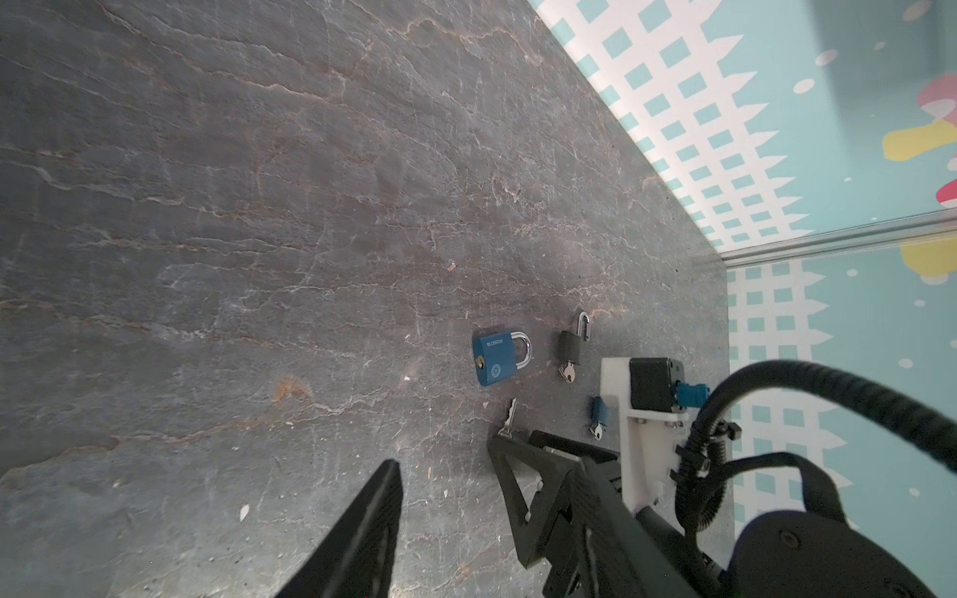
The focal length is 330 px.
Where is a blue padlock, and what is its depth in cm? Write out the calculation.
Position in the image: (493, 350)
Edge pixels: (498, 333), (507, 377)
Size in the image = sqrt((507 - 498)**2 + (377 - 333)**2) = 45 px
Real size ~ 3.6 cm
Distance from the camera = focal length * real size / size in the image = 330 * 3.6 / 45 = 26.4 cm
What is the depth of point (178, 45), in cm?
18.1
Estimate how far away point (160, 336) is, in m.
0.162
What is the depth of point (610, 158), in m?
0.481
